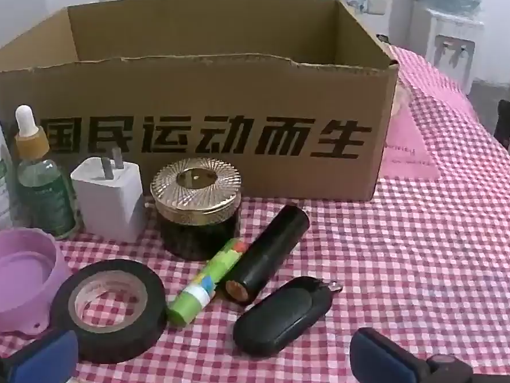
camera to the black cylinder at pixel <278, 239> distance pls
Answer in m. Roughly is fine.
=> 0.27 m.
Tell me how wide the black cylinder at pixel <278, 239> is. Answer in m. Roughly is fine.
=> 0.02 m.
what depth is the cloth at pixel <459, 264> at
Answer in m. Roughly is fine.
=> 0.26 m.
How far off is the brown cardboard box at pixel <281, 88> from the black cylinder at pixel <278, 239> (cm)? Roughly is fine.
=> 10 cm.
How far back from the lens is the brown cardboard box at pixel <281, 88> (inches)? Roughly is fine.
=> 10 in.
